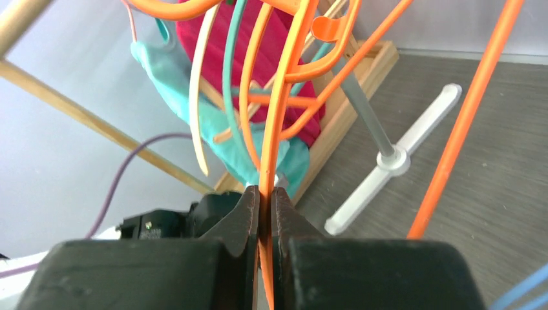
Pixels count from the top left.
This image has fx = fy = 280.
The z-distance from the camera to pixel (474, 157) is 46.0 cm.
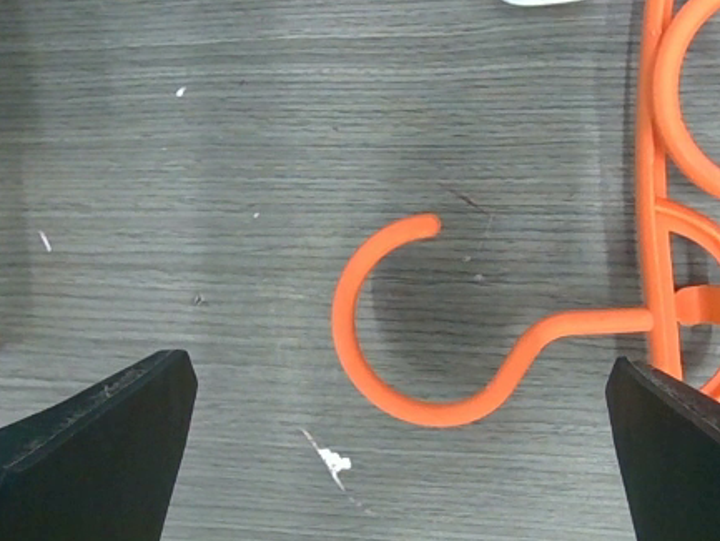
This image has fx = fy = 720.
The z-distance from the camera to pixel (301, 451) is 23.6 cm.
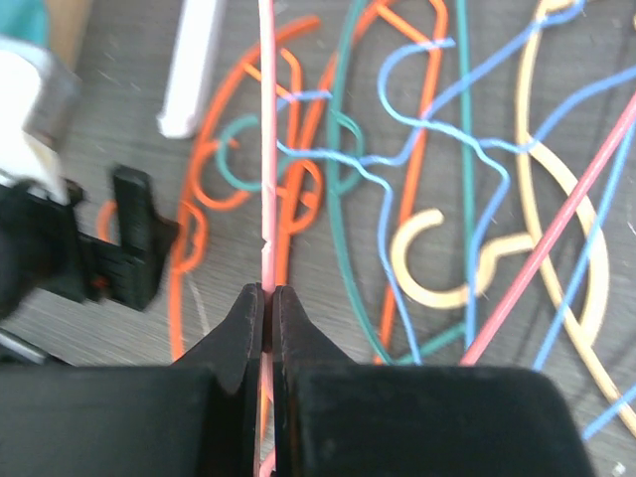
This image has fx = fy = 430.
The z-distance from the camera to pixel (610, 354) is 27.7 cm.
